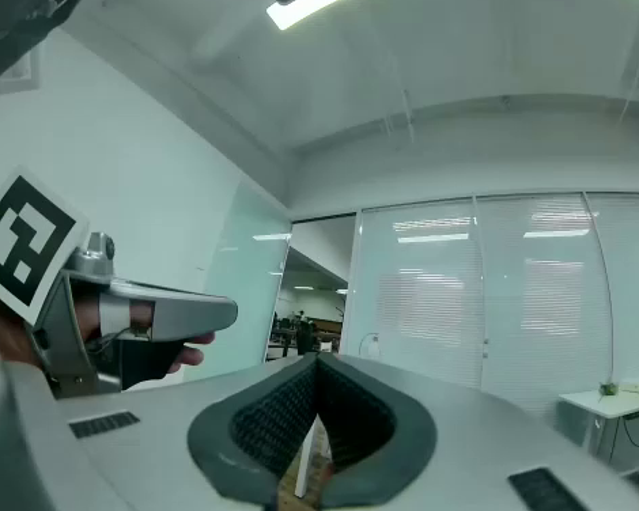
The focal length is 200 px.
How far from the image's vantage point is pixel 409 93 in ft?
5.474

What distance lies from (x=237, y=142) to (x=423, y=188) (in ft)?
6.671

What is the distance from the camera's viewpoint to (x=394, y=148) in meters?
2.122

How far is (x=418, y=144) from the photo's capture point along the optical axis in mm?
1980

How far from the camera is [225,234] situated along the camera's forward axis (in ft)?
5.760

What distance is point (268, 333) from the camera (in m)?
2.209

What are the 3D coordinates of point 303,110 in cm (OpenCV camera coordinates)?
(-18.2, -172.8, 213.7)

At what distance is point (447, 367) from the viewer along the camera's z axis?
1225 millimetres

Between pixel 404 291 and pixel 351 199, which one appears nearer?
pixel 404 291

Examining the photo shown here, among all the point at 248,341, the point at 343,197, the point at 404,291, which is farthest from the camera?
the point at 343,197

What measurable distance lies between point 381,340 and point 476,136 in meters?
2.206

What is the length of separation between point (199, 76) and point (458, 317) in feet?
10.606

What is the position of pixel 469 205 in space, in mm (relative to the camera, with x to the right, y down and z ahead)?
(1303, -424, 1526)

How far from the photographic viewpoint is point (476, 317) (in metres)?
1.245

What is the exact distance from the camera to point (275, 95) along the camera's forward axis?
6.468 ft

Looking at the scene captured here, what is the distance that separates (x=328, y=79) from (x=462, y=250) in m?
2.077

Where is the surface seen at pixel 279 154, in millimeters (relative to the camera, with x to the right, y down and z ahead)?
(-533, -1351, 2536)

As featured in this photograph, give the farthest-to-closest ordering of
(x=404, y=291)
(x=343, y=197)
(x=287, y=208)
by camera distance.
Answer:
(x=287, y=208) → (x=343, y=197) → (x=404, y=291)

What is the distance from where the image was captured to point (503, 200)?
1.370 meters

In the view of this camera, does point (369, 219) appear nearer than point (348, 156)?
Yes

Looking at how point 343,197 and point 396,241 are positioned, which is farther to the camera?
point 343,197

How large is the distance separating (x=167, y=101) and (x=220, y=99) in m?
0.656

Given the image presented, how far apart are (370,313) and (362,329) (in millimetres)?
154
